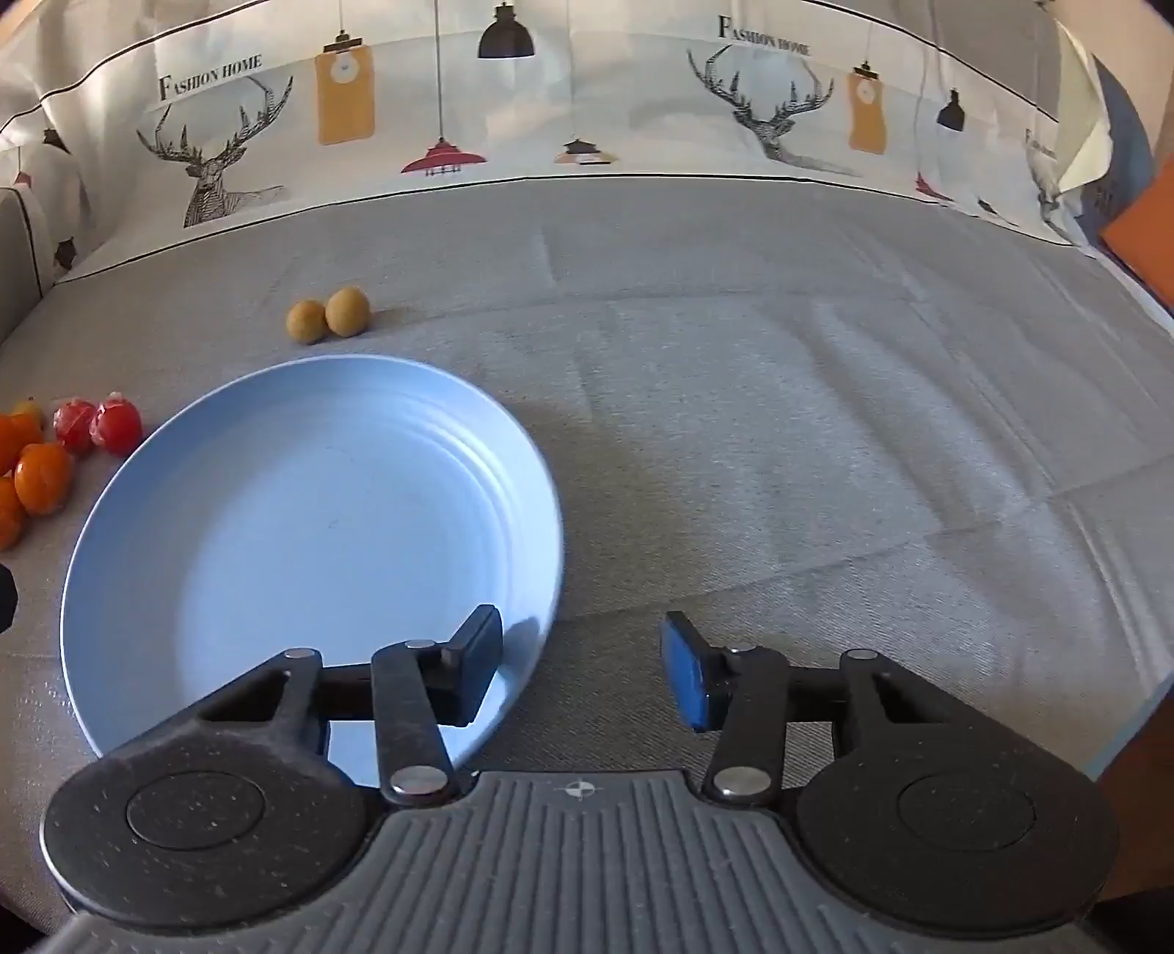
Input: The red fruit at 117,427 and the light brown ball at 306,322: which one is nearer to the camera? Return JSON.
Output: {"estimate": "red fruit"}
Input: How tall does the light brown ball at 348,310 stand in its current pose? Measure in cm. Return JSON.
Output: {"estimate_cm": 1.8}
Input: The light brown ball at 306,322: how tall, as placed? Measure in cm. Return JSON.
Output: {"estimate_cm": 1.5}
